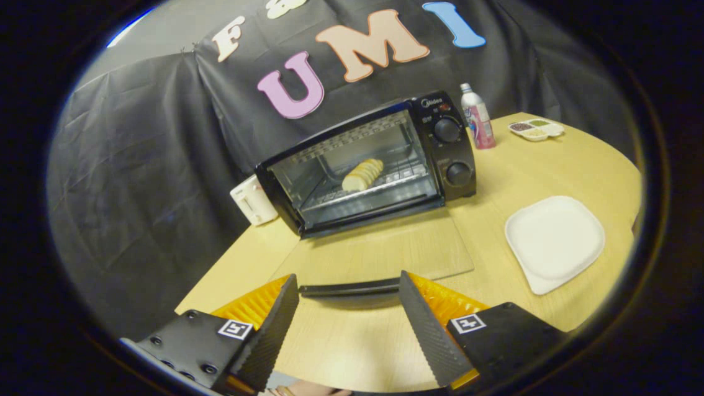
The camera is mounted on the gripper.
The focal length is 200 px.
[request] If I'm looking through this camera, how far away is the door handle seen at column 349, row 288? Reply in plain English.
[reply] Looking through the camera, the door handle seen at column 349, row 288 is about 7.8 inches away.
[request] What distance separates point column 406, row 185 from the camera? Reply in plain English.
[reply] From the viewpoint of this photo, point column 406, row 185 is 14.1 inches away.
[request] Distance of point column 321, row 123 from the lens? Reply in plain English.
[reply] The distance between the lens and point column 321, row 123 is 30.6 inches.
